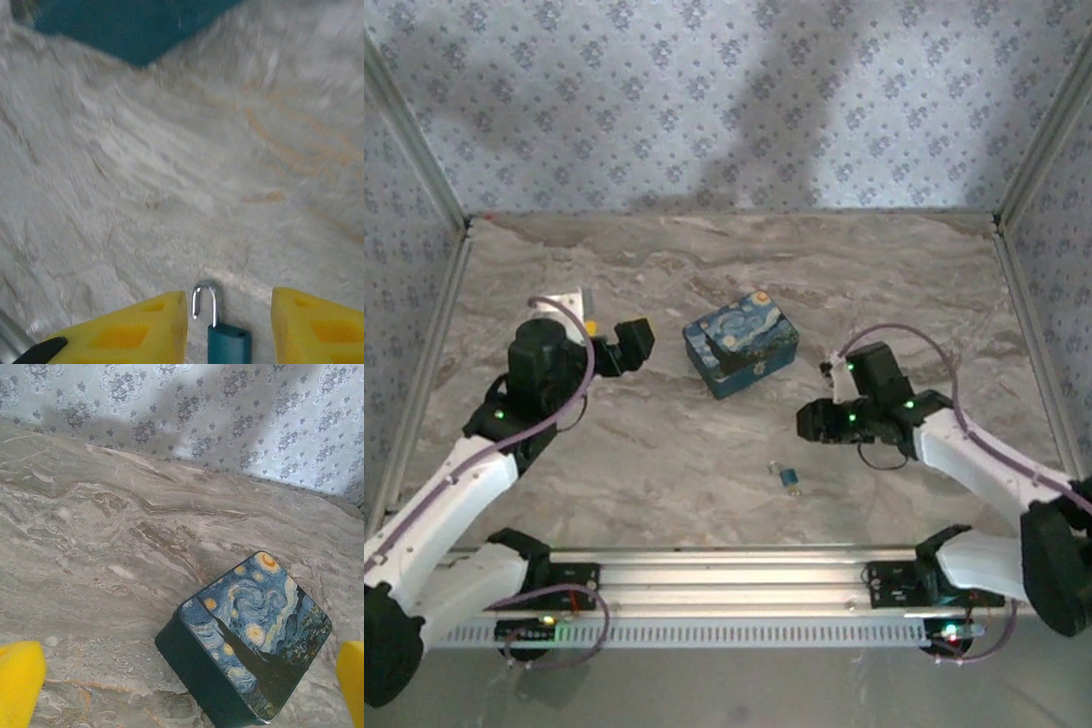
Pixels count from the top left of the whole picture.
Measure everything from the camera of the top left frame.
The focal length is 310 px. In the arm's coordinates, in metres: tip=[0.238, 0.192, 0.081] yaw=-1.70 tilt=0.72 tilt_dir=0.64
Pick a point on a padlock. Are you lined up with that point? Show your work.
Padlock: pixel (228, 350)
Where the gripper would land if lowered vertically: (301, 263)
Gap right in the picture ≈ -0.038 m
Gap up in the picture ≈ -0.049 m
Picture right, in the arm's axes = (cos(yaw), sin(yaw)) = (cos(-1.70), sin(-1.70)) = (-0.129, -0.992)
Picture up, in the arm's axes = (-sin(yaw), cos(yaw)) = (0.992, -0.129)
Move = gap right · picture right + gap up · picture up = -0.038 · (-0.129, -0.992) + (-0.049) · (0.992, -0.129) = (-0.044, 0.044) m
New position = tip + move = (0.238, 0.192) + (-0.044, 0.044) = (0.194, 0.236) m
Distance to move = √((-0.044)² + 0.044²) = 0.062 m
Lined up (within 0.02 m)? 0.062 ≥ 0.02, so no
